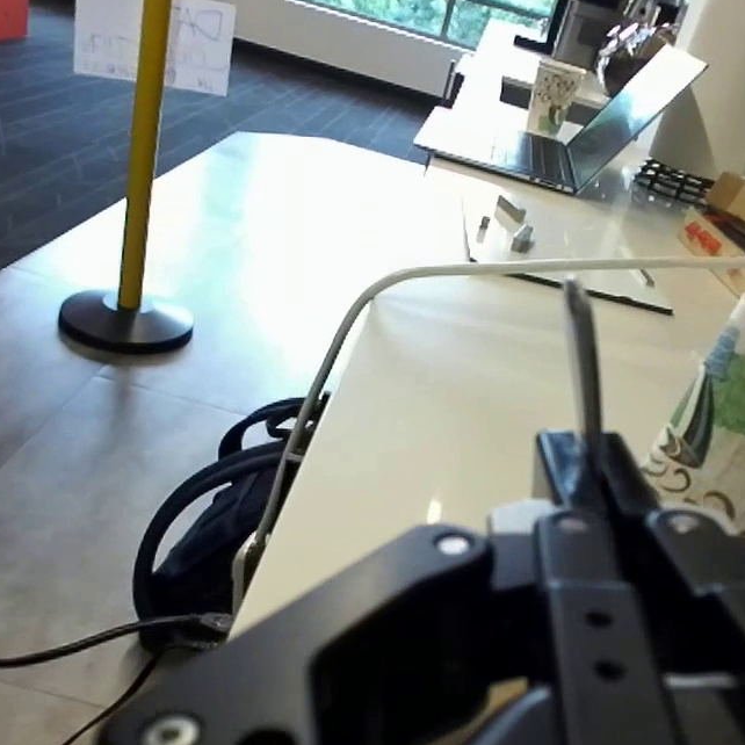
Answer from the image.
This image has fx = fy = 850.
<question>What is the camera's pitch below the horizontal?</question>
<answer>approx. 27°</answer>
